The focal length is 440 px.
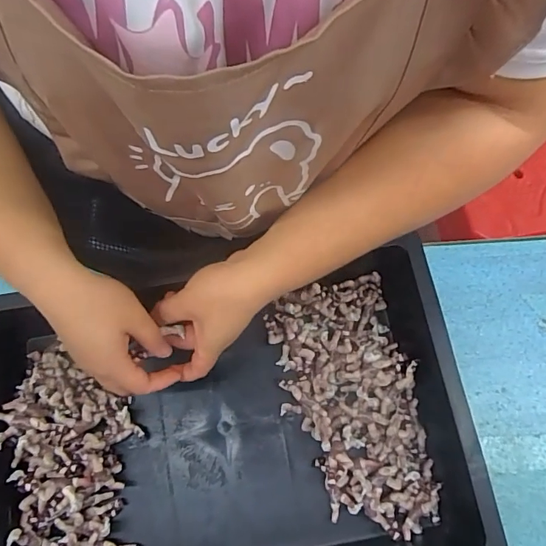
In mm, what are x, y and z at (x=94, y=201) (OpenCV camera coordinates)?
(-153, -59, 380)

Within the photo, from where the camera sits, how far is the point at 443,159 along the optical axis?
29.4 centimetres

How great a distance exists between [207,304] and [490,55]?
0.759 ft

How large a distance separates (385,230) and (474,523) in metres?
0.268

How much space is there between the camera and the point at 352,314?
47.3 centimetres

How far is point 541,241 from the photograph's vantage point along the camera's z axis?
1.802 ft

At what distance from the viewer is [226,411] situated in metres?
0.458

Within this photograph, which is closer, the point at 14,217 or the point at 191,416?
the point at 14,217

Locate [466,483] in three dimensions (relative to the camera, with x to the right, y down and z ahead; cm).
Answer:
(17.0, 18.6, 36.8)

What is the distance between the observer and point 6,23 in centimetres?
20.3

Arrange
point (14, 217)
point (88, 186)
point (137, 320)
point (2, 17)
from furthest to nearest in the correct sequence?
point (88, 186), point (137, 320), point (14, 217), point (2, 17)

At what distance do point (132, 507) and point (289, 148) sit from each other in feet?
1.255

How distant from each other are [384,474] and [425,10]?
37.9cm

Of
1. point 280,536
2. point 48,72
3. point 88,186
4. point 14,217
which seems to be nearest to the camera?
point 48,72

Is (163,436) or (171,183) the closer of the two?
(171,183)

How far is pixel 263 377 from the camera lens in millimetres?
476

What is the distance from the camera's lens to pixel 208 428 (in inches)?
17.73

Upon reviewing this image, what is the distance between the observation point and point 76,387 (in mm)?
437

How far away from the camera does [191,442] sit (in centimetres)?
44.5

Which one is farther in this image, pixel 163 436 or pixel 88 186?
pixel 163 436

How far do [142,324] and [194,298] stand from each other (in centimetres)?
4.7

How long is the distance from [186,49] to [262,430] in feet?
1.234

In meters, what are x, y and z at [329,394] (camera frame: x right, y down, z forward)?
(0.057, 0.127, 0.440)
